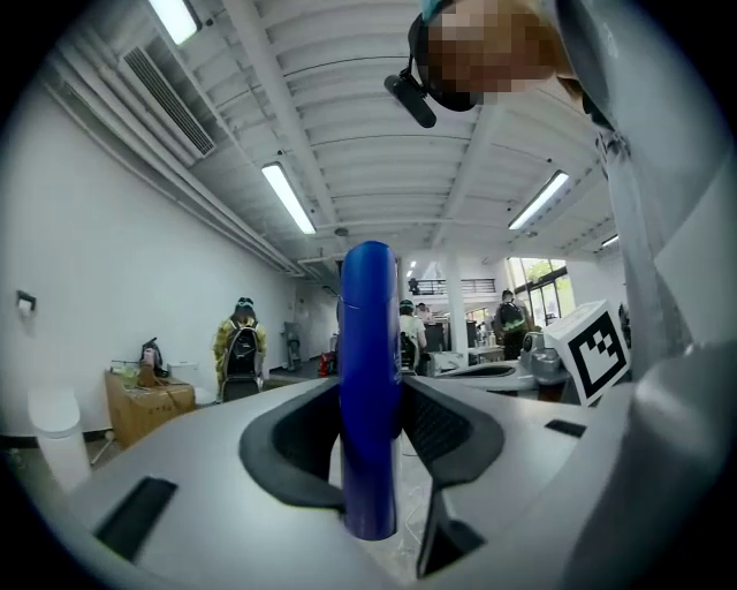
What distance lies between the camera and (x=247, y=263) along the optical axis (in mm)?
2612

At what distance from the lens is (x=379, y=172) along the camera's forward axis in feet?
5.595

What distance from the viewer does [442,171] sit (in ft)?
5.355

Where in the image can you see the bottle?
[369,392]

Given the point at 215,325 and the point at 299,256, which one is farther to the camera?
the point at 299,256

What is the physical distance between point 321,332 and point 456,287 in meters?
3.653

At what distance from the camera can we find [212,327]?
185.2 cm

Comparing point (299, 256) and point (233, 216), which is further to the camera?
point (299, 256)

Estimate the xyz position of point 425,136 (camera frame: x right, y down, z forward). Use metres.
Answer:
(0.541, -1.479, 1.251)

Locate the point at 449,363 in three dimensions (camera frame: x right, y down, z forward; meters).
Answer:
(1.153, 0.986, 2.218)

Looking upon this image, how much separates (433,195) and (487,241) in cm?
187.4

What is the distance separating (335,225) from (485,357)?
3.134 meters

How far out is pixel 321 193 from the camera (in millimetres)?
1819

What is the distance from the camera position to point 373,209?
91.50 inches

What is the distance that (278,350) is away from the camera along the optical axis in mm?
3405

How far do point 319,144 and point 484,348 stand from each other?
359.7 cm

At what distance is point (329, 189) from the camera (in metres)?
1.934

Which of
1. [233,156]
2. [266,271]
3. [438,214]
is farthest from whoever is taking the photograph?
[266,271]
